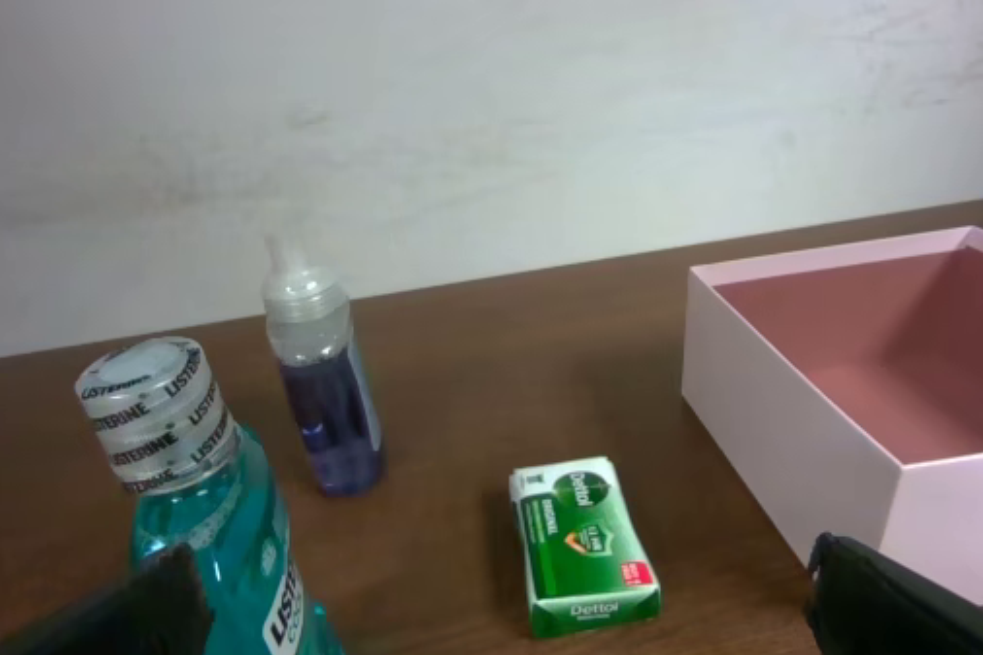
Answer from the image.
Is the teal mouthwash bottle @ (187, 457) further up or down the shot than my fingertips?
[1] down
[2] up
[2] up
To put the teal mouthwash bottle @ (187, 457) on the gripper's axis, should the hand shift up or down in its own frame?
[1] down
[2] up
[1] down
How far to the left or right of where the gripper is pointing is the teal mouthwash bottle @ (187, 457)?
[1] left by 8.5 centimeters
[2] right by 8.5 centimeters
[1] left by 8.5 centimeters
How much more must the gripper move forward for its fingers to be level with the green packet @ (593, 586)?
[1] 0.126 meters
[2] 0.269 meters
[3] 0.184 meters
[1] 0.126 meters
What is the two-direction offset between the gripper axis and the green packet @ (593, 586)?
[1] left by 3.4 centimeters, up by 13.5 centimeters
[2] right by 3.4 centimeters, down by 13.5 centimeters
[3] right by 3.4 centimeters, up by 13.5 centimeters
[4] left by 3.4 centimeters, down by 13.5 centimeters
[2] right by 3.4 centimeters, down by 13.5 centimeters
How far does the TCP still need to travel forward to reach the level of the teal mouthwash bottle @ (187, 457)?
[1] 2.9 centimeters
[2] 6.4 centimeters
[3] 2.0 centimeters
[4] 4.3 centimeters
[2] 6.4 centimeters
